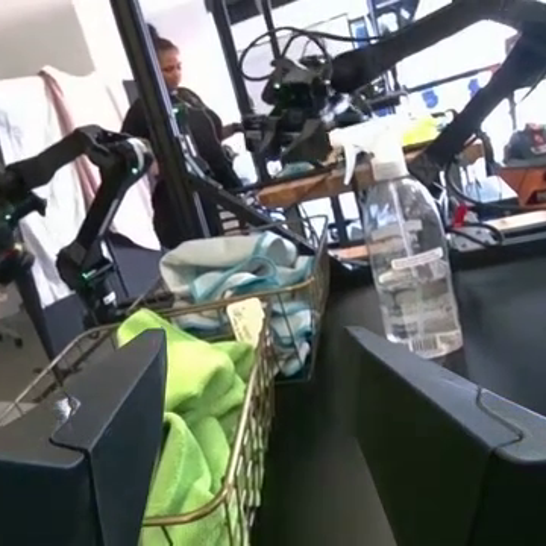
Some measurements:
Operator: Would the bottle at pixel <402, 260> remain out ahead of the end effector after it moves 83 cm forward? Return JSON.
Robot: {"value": false}
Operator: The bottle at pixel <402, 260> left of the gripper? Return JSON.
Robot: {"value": false}
